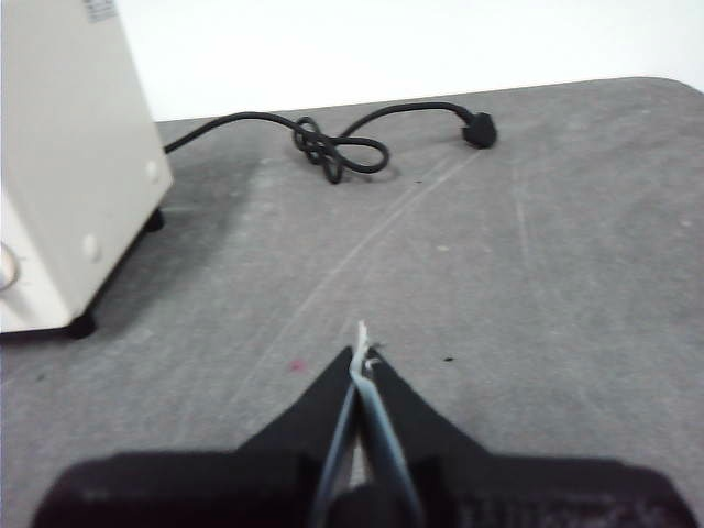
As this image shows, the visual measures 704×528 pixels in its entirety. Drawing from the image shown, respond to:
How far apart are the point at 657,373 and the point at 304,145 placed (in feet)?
1.258

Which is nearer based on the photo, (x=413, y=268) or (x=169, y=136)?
(x=413, y=268)

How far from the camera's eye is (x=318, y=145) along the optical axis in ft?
1.651

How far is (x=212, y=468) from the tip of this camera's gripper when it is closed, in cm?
8.1

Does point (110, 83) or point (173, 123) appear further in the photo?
point (173, 123)

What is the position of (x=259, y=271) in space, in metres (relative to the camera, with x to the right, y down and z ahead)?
(-0.078, 0.007, 0.380)

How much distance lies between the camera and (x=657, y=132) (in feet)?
1.718

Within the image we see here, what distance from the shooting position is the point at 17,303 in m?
0.282

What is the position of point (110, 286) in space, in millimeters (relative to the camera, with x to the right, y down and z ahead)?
(-191, 18, 380)

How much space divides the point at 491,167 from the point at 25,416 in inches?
16.67

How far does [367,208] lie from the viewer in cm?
44.9

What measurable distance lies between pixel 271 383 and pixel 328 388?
7.64 inches

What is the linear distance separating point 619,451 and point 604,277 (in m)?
0.136

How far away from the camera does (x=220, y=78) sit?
69.6 cm

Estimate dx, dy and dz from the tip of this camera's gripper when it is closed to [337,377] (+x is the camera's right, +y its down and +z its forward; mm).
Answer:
(-5, -1, -28)

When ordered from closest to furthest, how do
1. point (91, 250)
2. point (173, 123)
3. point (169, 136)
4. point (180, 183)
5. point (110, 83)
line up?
point (91, 250) < point (110, 83) < point (180, 183) < point (169, 136) < point (173, 123)

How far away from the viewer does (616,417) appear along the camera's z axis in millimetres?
244

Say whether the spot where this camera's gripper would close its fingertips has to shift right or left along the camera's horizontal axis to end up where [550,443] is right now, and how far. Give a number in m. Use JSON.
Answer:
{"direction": "right", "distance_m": 0.090}

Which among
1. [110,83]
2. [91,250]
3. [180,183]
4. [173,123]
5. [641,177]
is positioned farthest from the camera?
[173,123]

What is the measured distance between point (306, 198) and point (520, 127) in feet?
0.903

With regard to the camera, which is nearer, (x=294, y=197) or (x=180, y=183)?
(x=294, y=197)

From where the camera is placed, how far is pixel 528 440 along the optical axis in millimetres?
238

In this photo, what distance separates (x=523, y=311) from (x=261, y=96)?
53.9cm

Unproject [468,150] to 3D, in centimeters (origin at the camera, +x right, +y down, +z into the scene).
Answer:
(11.6, -12.1, 53.6)

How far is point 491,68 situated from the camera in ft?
2.255

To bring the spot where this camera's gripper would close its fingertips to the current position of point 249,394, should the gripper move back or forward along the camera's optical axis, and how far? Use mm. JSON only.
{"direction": "forward", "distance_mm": 145}

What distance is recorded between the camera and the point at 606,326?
0.295m
